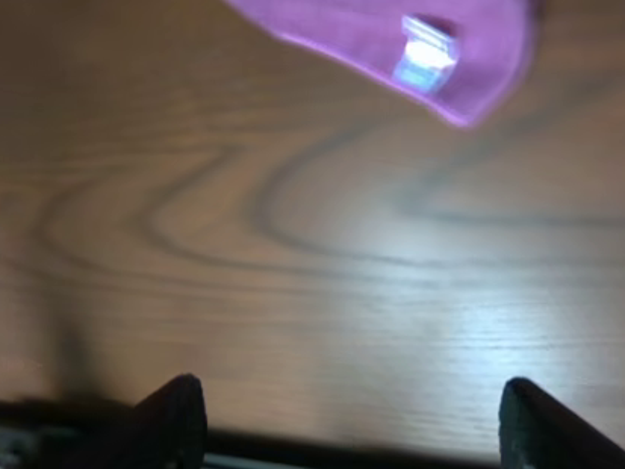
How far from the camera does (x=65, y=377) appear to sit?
448 millimetres

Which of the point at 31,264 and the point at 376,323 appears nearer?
the point at 376,323

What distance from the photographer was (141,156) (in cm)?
32.6

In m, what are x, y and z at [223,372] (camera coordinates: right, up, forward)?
(-0.062, -0.097, 0.349)

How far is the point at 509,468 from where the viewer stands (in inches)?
3.43

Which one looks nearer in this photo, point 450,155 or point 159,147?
point 450,155

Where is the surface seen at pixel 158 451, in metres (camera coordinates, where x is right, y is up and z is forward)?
(-0.023, -0.033, 0.075)

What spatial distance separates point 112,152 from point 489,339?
0.870 ft

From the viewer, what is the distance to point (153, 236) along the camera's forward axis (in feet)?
1.12

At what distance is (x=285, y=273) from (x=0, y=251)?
0.945 ft

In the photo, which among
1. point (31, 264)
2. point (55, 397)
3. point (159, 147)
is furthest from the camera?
point (55, 397)

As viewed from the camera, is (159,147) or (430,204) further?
(159,147)

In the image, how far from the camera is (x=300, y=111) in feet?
0.86

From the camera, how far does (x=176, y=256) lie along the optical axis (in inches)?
13.26

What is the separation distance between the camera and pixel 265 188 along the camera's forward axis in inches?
11.25

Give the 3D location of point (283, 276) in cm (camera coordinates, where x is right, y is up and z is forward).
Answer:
(-1.6, -2.5, 29.8)

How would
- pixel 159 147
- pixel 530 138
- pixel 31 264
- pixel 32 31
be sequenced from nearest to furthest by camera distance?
1. pixel 530 138
2. pixel 159 147
3. pixel 32 31
4. pixel 31 264

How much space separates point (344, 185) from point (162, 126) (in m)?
0.13

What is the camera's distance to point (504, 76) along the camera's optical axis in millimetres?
207

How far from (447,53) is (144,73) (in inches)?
7.30

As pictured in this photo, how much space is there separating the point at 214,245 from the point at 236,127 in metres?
0.08

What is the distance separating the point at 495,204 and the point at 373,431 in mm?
162

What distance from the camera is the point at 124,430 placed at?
7.1 cm
